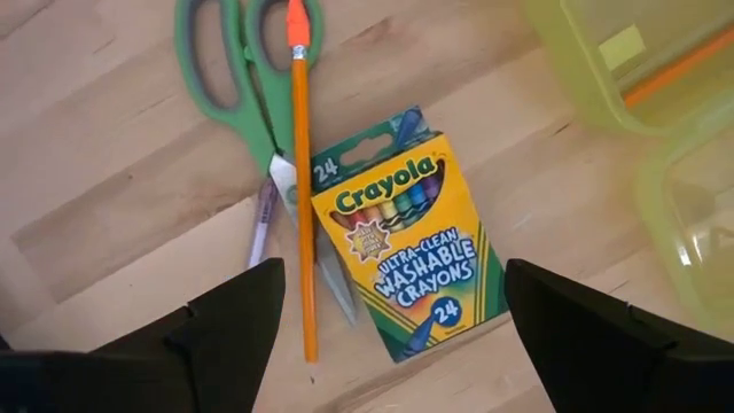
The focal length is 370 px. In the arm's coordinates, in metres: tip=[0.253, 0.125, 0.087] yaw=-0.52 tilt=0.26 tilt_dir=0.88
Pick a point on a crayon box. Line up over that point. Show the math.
Crayon box: pixel (408, 248)
Going straight down, the gripper lands at: (378, 229)
Offset right in the image ≈ 0.016 m
Offset up in the image ≈ -0.010 m
Image right, in the arm's axes = (cos(yaw), sin(yaw)) = (cos(-0.52), sin(-0.52)) = (0.868, -0.497)
Image up, in the arm's axes = (-sin(yaw), cos(yaw)) = (0.497, 0.868)
Move = offset right × image right + offset up × image up = 0.016 × (0.868, -0.497) + (-0.010) × (0.497, 0.868) = (0.009, -0.017) m
New position = tip + move = (0.253, 0.125) + (0.009, -0.017) = (0.262, 0.108) m
Length of the move = √(0.009² + (-0.017)²) = 0.019 m
Already lined up (within 0.02 m)? 0.019 < 0.02, so yes
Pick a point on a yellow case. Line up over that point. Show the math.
Yellow case: pixel (643, 108)
Going straight down, the gripper lands at: (378, 229)
Offset right in the image ≈ 0.151 m
Offset up in the image ≈ 0.064 m
Image right, in the arm's axes = (cos(yaw), sin(yaw)) = (cos(-0.52), sin(-0.52)) = (0.868, -0.497)
Image up, in the arm's axes = (-sin(yaw), cos(yaw)) = (0.497, 0.868)
Move = offset right × image right + offset up × image up = 0.151 × (0.868, -0.497) + 0.064 × (0.497, 0.868) = (0.163, -0.019) m
New position = tip + move = (0.253, 0.125) + (0.163, -0.019) = (0.416, 0.106) m
Length of the move = √(0.163² + (-0.019)²) = 0.164 m
Already lined up (within 0.02 m)? 0.164 ≥ 0.02, so no
